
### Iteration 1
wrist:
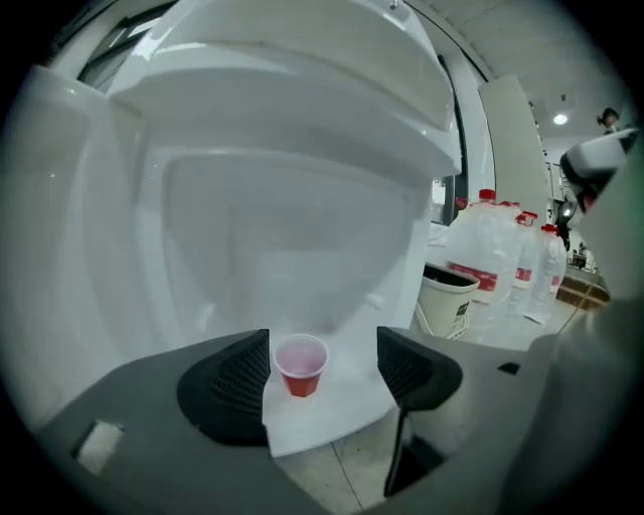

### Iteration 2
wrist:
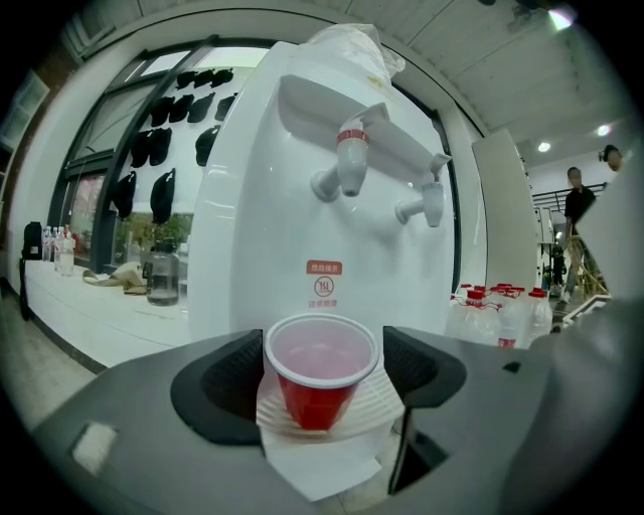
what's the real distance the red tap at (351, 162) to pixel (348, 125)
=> 1.3 in
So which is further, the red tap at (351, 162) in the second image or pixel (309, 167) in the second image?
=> pixel (309, 167) in the second image
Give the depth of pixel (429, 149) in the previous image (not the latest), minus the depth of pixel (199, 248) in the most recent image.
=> 1.1 in
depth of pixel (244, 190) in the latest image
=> 3.4 in
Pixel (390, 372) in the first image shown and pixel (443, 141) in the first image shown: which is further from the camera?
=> pixel (443, 141) in the first image shown
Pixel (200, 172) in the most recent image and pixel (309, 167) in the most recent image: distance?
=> 33.6 in
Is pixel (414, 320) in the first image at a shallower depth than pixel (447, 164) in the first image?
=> no
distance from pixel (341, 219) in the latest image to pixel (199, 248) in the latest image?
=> 4.6 in
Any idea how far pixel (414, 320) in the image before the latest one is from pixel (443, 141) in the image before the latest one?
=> 15.0 in
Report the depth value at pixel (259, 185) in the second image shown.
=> 4.1 in
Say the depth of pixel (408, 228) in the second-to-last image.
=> 6.4 in
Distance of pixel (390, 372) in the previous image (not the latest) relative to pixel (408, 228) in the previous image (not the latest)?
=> 5.8 in
